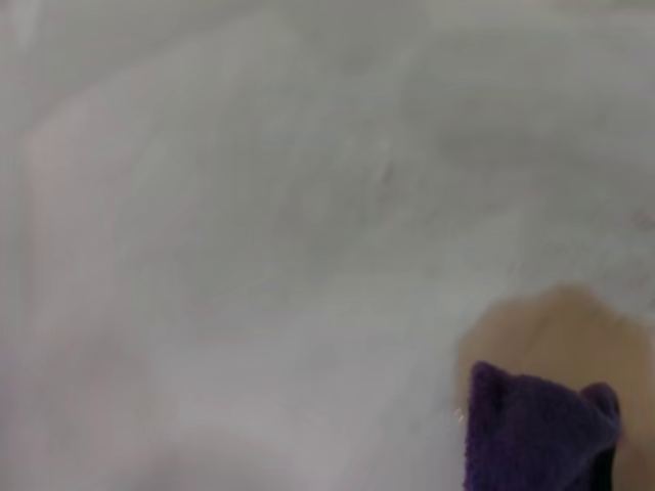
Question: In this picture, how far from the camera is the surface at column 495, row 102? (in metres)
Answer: Around 0.256 metres.

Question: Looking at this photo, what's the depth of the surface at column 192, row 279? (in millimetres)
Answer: The camera is 240 millimetres from the surface at column 192, row 279.

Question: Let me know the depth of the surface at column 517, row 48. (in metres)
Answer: 0.265 metres.

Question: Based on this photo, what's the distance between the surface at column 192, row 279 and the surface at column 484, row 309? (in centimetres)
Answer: I get 11.1 centimetres.

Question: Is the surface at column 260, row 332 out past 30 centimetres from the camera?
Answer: no

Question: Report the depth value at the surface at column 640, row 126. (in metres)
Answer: The camera is 0.245 metres from the surface at column 640, row 126.

